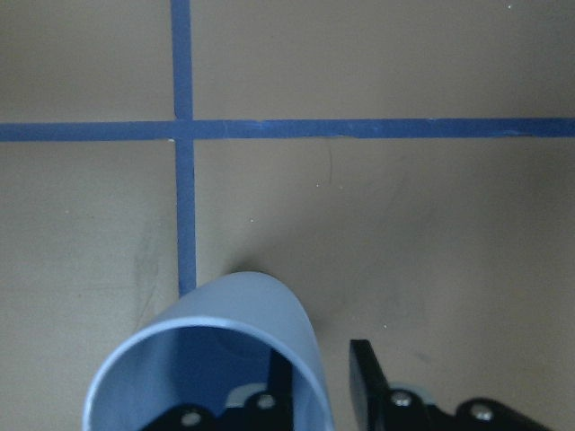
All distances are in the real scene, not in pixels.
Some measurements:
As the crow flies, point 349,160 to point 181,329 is 5 inches.
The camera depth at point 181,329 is 8 inches.
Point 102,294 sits 9 inches from the camera.
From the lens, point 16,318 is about 9 inches away.
